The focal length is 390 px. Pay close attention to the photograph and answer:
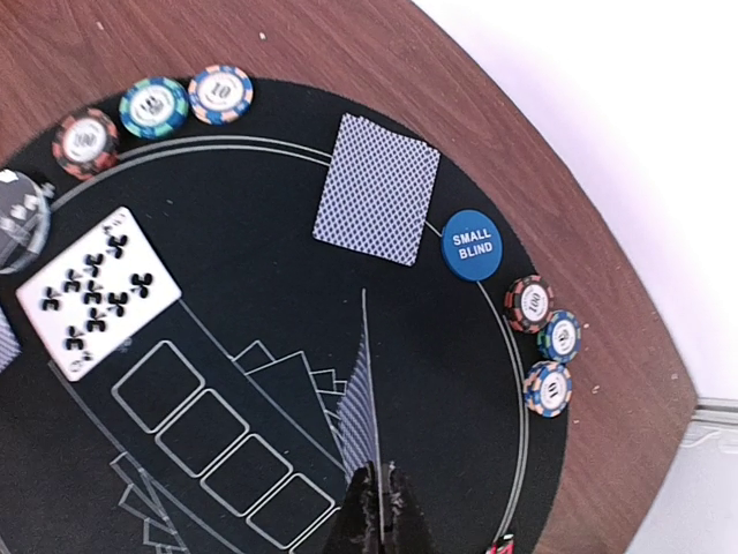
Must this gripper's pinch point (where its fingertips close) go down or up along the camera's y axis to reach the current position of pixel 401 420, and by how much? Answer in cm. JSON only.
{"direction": "down", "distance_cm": 3.6}

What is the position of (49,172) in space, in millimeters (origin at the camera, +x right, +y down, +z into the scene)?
(-195, -61, 172)

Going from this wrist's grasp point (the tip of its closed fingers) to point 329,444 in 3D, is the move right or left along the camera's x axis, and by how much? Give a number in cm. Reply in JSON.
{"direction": "left", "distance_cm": 2.8}

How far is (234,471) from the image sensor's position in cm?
19.4

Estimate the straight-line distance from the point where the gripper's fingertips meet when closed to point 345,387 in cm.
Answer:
13.2

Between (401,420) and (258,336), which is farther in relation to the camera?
(401,420)

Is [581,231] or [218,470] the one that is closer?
[218,470]

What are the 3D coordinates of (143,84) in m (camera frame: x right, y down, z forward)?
(-0.139, -0.114, 0.188)

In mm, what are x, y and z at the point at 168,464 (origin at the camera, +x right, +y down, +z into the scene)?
(-115, 107, 181)

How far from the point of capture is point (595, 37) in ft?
0.70

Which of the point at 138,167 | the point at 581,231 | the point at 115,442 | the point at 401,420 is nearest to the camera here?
the point at 115,442

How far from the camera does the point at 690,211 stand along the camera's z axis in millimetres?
252

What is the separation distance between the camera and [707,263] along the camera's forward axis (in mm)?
267

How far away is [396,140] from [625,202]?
21.9 centimetres

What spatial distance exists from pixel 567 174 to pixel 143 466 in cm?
38.7

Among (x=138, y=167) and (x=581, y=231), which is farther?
(x=581, y=231)

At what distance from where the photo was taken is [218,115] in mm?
208

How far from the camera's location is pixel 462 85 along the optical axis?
28.5 centimetres

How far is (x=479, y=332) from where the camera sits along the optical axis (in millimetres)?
258

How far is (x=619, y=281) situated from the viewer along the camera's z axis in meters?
0.33

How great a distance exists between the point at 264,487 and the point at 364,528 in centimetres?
16.6

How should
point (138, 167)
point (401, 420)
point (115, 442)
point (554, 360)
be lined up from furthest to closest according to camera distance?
point (554, 360)
point (401, 420)
point (138, 167)
point (115, 442)

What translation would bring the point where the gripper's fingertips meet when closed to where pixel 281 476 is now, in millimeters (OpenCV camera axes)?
(-55, 62, 110)

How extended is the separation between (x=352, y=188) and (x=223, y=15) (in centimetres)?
16.3

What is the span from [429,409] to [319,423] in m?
0.07

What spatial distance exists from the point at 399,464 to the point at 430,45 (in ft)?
1.02

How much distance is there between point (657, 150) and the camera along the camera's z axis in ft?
0.79
